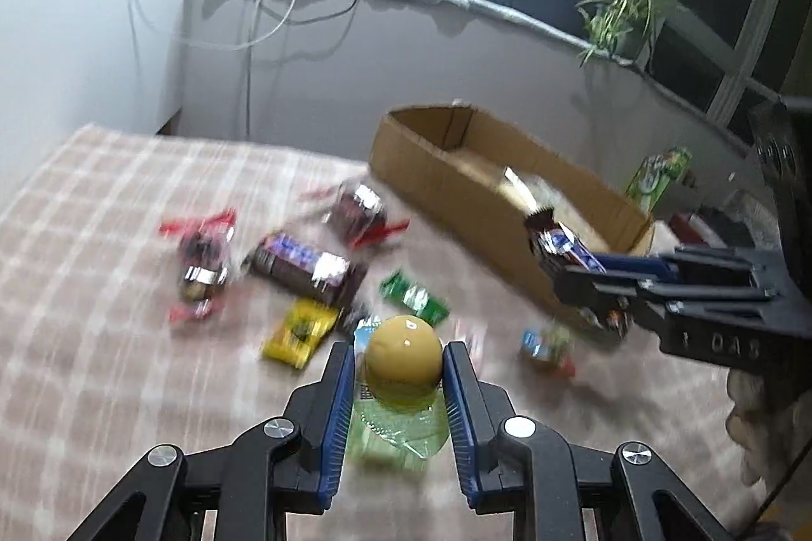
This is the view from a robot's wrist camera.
A gripper closing on the yellow packet needs an opening of about 2.6 centimeters.
The scene depth at the yellow ball candy is 10.8 centimeters.
Between the box and the yellow packet, the one that lies farther from the camera is the box.
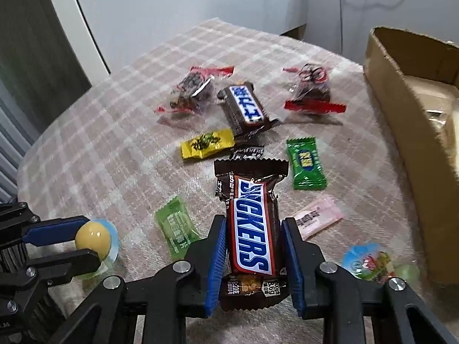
The scene depth at the yellow candy is 19.0 centimeters.
Between the open cardboard box and the jelly cup, the one that lies farther from the camera is the open cardboard box.
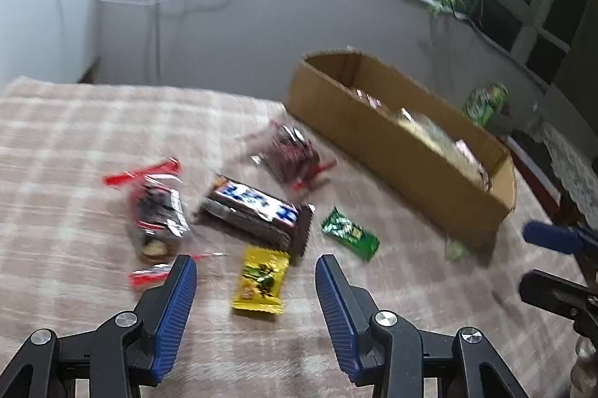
The scene depth at the snack wrappers is 16.1 centimeters.
